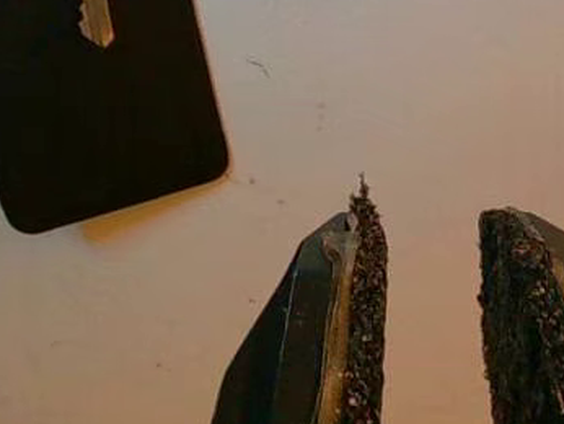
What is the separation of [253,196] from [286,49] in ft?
0.169

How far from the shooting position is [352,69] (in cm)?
22.2

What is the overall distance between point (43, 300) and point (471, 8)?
0.175 meters

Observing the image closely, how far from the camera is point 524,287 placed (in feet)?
0.279

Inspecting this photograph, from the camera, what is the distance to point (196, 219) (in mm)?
231

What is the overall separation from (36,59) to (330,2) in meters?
0.091

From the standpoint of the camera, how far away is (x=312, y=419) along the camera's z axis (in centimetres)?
7.1

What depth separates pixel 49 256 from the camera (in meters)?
0.229

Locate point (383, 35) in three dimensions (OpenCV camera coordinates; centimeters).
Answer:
(3.5, -6.0, 21.9)

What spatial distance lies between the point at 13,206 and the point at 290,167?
0.288 feet

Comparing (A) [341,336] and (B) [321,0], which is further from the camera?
(B) [321,0]

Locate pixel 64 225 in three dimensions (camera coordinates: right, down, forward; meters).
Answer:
(-0.070, 0.004, 0.226)

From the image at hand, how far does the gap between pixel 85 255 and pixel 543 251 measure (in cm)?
17.4

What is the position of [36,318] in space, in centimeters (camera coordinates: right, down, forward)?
(-8.0, 3.5, 23.5)

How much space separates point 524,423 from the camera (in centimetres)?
8.1

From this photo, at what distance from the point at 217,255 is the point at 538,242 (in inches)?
6.23

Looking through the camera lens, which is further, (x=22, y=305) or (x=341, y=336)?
(x=22, y=305)

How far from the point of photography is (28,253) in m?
0.227

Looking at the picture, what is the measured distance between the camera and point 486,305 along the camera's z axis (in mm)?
103

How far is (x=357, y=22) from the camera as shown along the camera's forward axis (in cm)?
21.6

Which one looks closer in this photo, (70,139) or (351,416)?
(351,416)
